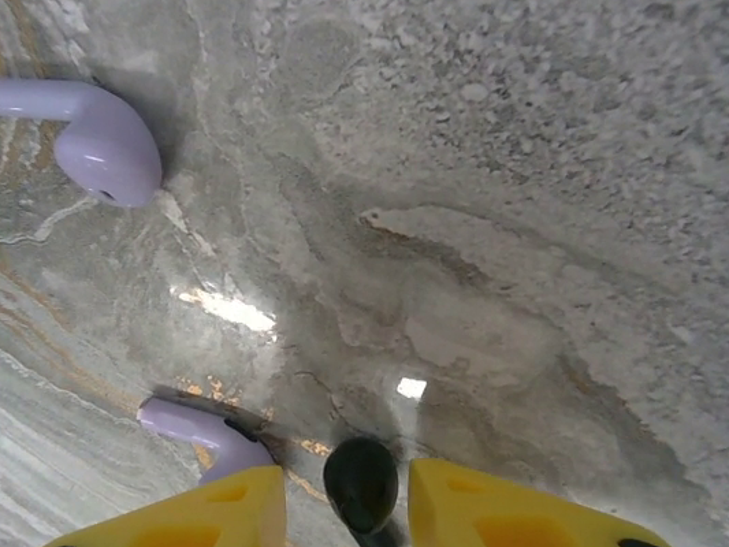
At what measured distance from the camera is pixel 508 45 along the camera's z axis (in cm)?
7.4

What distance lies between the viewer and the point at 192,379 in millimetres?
103

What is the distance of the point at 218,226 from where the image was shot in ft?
0.297

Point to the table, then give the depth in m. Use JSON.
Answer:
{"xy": [557, 229], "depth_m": 0.081}

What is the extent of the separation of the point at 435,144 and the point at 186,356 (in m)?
0.061

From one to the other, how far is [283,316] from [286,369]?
1.1 cm

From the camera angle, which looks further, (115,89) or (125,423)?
(125,423)

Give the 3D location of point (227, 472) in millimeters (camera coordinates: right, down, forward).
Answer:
(-26, 37, 98)

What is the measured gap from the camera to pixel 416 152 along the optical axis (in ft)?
0.265

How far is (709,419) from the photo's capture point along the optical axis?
0.286 feet

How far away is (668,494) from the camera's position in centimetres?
9.3

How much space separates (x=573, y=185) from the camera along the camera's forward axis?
78 millimetres

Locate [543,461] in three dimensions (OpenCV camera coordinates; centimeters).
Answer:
(3.2, 3.3, 9.6)

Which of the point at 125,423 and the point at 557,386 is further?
the point at 125,423

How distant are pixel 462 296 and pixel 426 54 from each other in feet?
0.122

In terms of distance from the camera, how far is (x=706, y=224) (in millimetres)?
77

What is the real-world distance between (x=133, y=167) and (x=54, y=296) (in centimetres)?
4.0

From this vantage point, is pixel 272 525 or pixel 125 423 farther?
pixel 125 423
